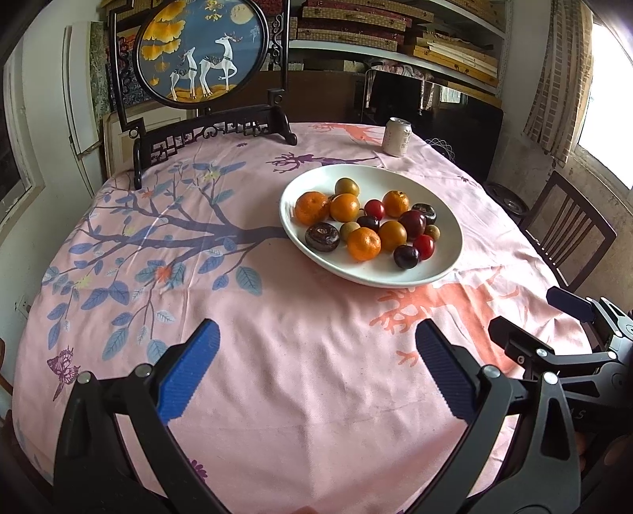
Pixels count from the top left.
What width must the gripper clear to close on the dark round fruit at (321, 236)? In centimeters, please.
4 cm
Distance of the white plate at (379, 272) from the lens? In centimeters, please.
27 cm
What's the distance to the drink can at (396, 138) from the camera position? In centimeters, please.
51 cm
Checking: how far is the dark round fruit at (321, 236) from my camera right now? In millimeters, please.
278 mm
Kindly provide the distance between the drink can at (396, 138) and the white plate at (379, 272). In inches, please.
16 in
